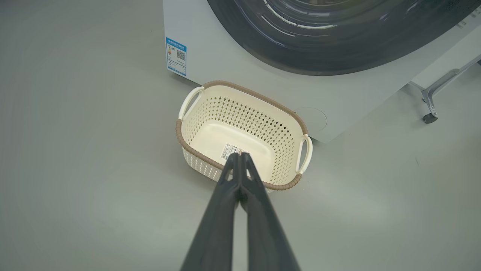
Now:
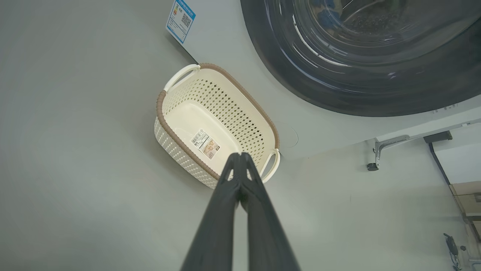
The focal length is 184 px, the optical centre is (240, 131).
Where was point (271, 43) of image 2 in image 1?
[256, 38]
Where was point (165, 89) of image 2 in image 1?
[179, 117]
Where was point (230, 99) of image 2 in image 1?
[242, 105]
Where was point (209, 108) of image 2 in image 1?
[227, 122]
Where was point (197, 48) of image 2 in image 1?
[198, 74]
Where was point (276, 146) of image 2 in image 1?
[304, 132]
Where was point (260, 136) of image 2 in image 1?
[285, 128]
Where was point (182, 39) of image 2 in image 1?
[184, 72]
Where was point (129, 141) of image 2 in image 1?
[168, 175]
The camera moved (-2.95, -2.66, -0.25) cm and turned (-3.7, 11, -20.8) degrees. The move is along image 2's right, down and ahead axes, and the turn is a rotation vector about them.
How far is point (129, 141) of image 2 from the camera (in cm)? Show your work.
In image 1: (168, 175)
Lens distortion: small
Without the rotation = (168, 175) rotated by (3.7, -11, 20.8) degrees = (115, 129)
Shift in x = 115 - 129 = -14 px
Pixels from centre = 115 - 240 = -125 px
Depth = (focal length * move right - pixels from centre * move ahead) / shift = (184 * (-2.95) - (-125) * (-0.25)) / (-14) = (-542.8 - 31.25) / (-14) = -574.05 / (-14) = 41.0 cm
